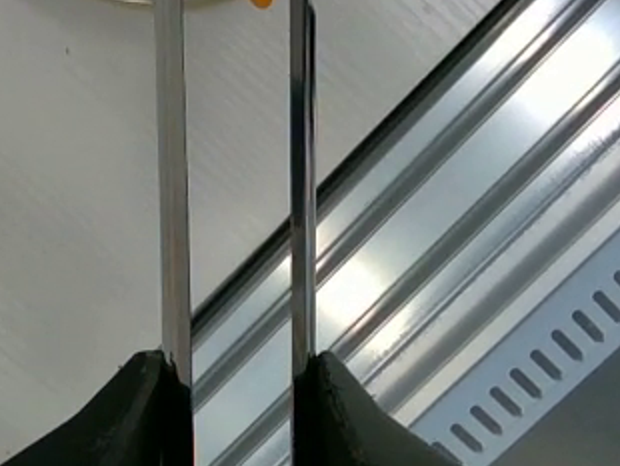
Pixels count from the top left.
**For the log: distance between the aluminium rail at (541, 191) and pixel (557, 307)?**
4.8 centimetres

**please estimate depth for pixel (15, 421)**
29.9 centimetres

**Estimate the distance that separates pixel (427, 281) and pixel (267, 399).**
7.9 centimetres

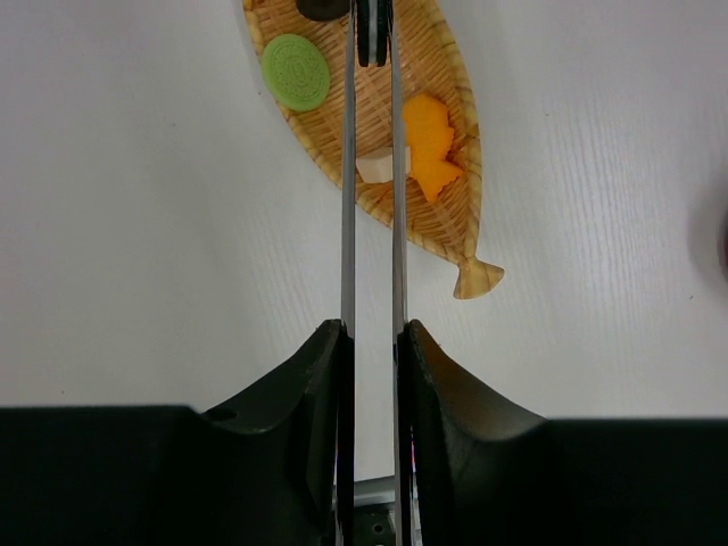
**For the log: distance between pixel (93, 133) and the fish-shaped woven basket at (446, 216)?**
25.8 centimetres

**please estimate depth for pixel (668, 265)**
29.7 centimetres

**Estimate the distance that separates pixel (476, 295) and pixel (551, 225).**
8.5 centimetres

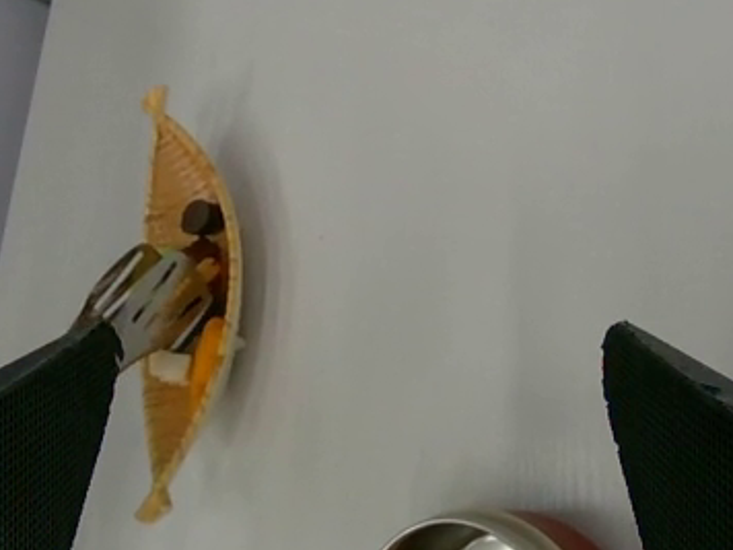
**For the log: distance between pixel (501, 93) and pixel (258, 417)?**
23.8 centimetres

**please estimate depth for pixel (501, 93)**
40.7 centimetres

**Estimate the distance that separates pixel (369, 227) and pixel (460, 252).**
7.0 centimetres

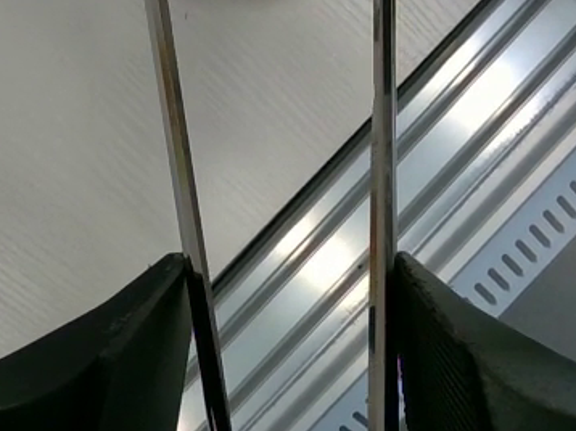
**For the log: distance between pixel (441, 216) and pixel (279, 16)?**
13.6 centimetres

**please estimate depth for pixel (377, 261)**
33.8 centimetres

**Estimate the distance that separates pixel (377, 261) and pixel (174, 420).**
21.8 centimetres

